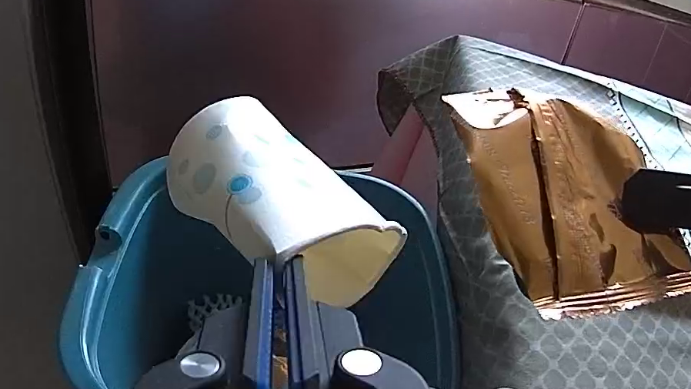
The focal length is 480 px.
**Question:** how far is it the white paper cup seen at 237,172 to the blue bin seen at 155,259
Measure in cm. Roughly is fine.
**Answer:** 19 cm

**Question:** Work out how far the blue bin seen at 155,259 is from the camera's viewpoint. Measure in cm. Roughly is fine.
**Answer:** 31 cm

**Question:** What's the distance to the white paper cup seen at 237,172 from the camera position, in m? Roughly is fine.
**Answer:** 0.15 m

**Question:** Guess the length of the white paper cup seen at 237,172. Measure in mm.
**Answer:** 90 mm

